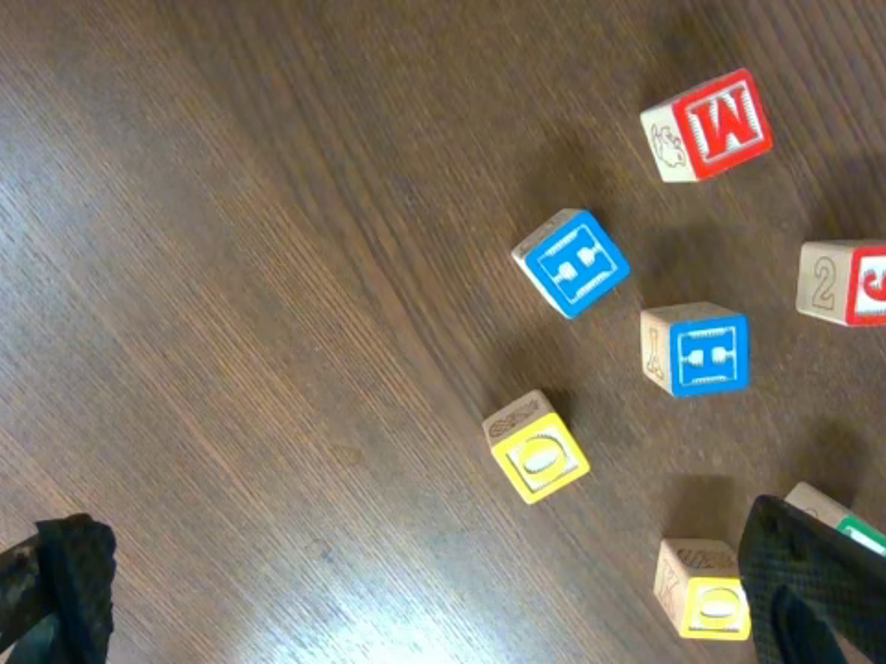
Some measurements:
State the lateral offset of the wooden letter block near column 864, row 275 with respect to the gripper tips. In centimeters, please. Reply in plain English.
In the left-right direction, the wooden letter block near column 864, row 275 is displaced from the claw by 17.3 cm to the right.

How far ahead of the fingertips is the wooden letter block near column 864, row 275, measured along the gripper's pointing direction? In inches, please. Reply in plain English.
Only counting the approach direction, the wooden letter block near column 864, row 275 is forward of the fingertip plane by 5.5 in.

